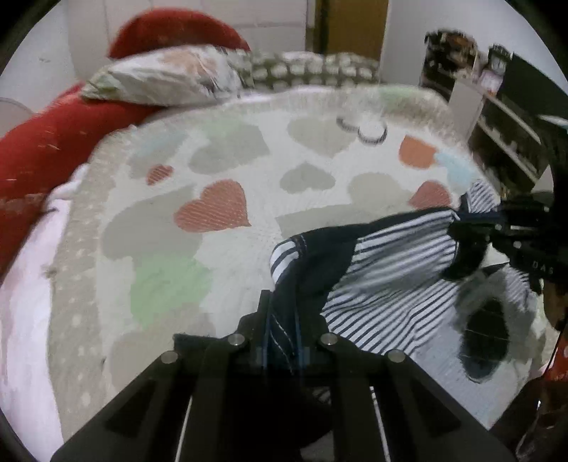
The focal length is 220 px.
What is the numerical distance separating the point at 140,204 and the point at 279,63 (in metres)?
0.481

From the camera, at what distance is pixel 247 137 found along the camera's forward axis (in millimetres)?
328

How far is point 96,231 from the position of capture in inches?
8.77

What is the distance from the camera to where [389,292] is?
17.2 centimetres

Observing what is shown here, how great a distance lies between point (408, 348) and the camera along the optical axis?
14.3cm

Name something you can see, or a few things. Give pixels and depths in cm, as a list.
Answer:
- bed (227, 270): 20.2 cm
- pants (391, 281): 17.1 cm

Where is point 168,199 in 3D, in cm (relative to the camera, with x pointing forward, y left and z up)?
(25.7, 15.1, 5.2)

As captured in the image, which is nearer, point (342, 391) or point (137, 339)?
point (342, 391)

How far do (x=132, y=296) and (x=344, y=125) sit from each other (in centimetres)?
41.7

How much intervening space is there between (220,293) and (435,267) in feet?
0.683

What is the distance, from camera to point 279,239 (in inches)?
8.70

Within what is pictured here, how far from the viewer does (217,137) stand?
329mm

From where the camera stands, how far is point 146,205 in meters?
0.251

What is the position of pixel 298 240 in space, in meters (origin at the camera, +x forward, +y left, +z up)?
(0.143, -0.011, -0.001)

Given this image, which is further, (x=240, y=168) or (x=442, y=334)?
(x=240, y=168)

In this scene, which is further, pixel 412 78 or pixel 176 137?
pixel 412 78

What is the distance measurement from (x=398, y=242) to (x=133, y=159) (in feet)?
1.385

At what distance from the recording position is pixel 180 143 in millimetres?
326
